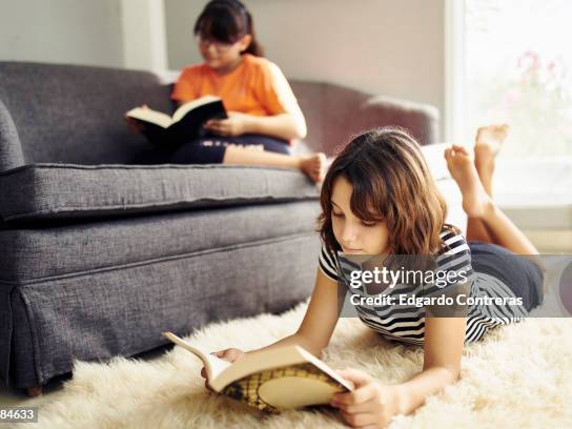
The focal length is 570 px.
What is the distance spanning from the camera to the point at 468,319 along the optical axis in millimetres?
1041

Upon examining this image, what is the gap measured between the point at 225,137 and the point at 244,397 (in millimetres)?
1112

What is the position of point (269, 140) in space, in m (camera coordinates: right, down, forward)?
(-0.05, -0.23, 1.82)

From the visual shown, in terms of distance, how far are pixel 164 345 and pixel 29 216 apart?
0.46m

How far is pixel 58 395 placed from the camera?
110cm

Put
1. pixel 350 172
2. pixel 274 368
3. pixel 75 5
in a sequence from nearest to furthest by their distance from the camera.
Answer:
1. pixel 274 368
2. pixel 350 172
3. pixel 75 5

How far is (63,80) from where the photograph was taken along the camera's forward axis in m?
1.81

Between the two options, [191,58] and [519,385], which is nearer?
[519,385]

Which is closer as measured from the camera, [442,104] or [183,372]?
[183,372]

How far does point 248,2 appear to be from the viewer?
270cm

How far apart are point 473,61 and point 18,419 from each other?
2448 mm

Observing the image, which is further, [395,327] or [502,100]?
[502,100]

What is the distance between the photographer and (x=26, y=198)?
108 centimetres

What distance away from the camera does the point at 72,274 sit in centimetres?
114

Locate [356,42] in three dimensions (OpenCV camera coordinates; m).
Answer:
(0.32, -0.78, 2.62)

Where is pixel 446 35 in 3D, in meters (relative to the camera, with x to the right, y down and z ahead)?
(0.70, -0.79, 2.53)

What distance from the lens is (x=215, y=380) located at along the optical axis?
29.5 inches

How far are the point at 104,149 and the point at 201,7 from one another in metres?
1.21

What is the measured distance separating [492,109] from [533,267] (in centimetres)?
161

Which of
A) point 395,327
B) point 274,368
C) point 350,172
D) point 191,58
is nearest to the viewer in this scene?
point 274,368

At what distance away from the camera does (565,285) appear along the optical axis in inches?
53.9

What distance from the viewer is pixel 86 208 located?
3.79 ft

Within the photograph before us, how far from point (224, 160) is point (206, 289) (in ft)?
1.37
